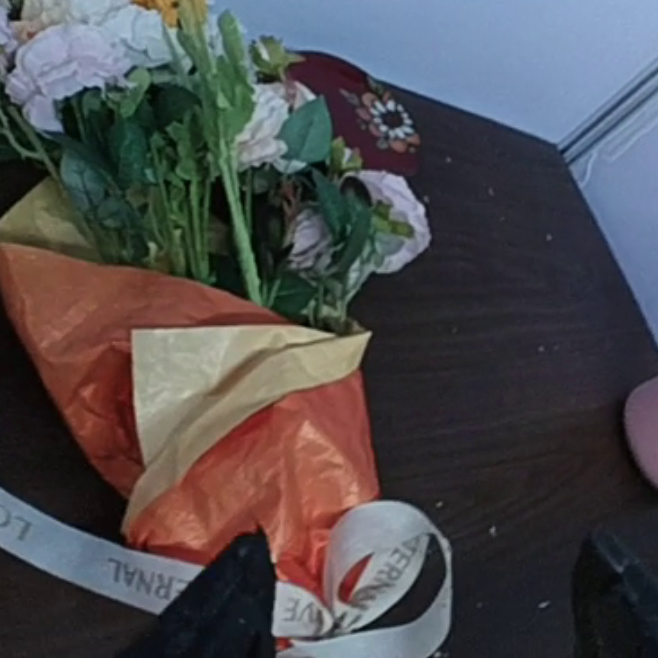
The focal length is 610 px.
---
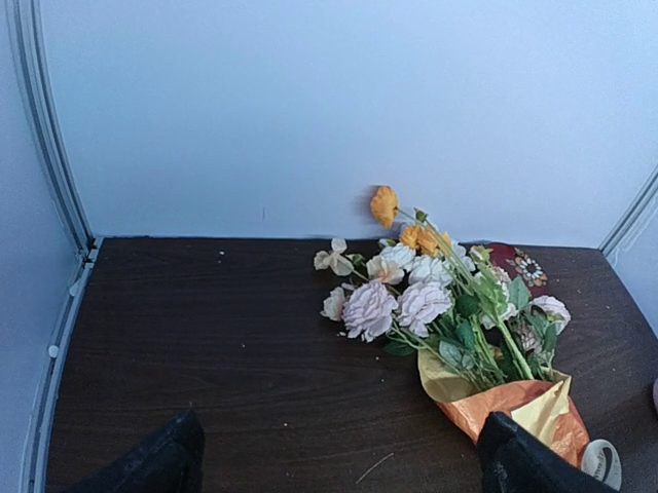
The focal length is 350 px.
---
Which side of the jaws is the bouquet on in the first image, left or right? left
